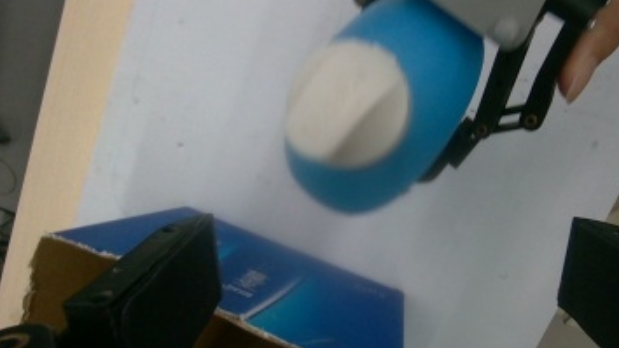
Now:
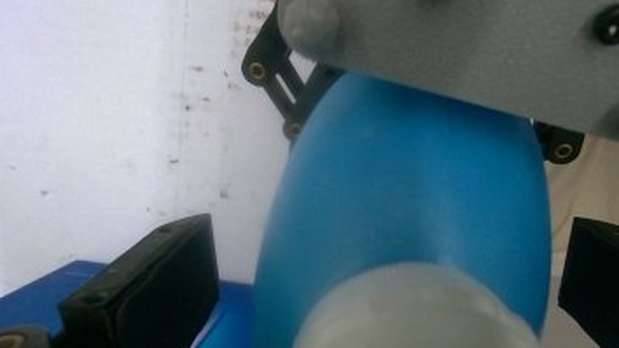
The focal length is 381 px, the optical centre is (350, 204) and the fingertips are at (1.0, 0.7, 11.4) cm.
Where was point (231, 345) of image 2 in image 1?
[312, 298]
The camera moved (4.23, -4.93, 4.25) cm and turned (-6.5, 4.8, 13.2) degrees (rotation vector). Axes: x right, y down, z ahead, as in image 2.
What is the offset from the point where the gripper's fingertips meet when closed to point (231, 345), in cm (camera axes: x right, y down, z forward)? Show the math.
Same point in image 1: (312, 298)
Lens distortion: small
With the camera's turn undone = (312, 298) rotated by (6.5, -4.8, -13.2) degrees = (298, 264)
Disparity in y = 264 - 345 = -81 px
Pixels from centre = 264 - 204 = 60 px
Depth = (focal length * move down - pixels from centre * move ahead) / disparity = (381 * (-4.93) - 60 * 4.25) / (-81) = (-1878.33 - 255) / (-81) = -2133.33 / (-81) = 26.3 cm
Right of the camera = (x - centre x) * depth / focal length = (231 - 350) * 26.3 / 381 = -8.2 cm
Down from the camera = (y - centre y) * depth / focal length = (345 - 204) * 26.3 / 381 = 9.7 cm
Offset = (right, down, depth) - fingertips = (-8.2, 9.7, 26.3) - (1.0, 0.7, 11.4) = (-9.2, 9.0, 14.9) cm
Between the fingers? no
